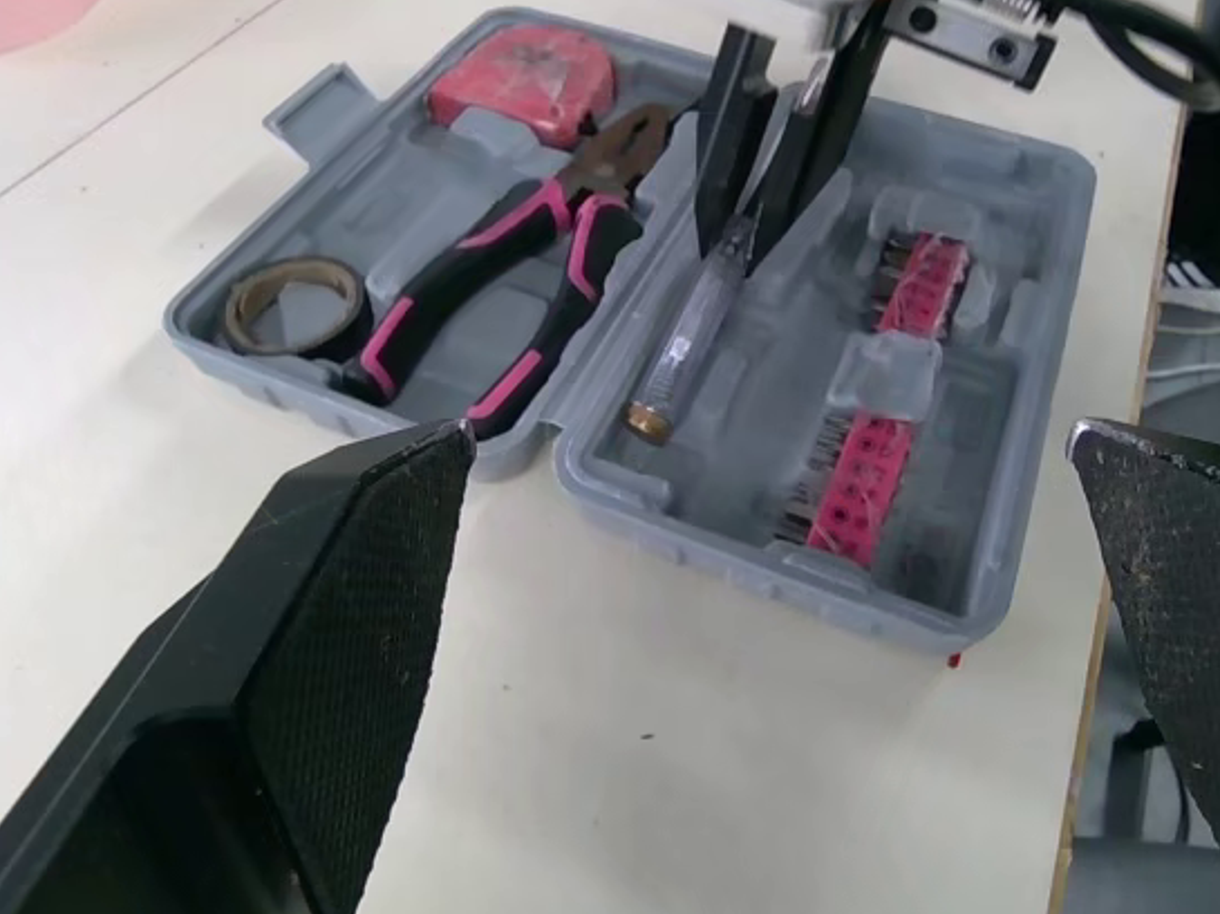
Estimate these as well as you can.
1. The tool case — depth? (Unit: meters)
Its depth is about 0.303 m.
2. Give your best guess for how wide the tape roll is. (Unit: meters)
Around 0.043 m across.
3. Estimate how far the tape roll near 256,292 lies from the pliers near 585,198 in the physical scene. (Unit: meters)
Straight line: 0.108 m.
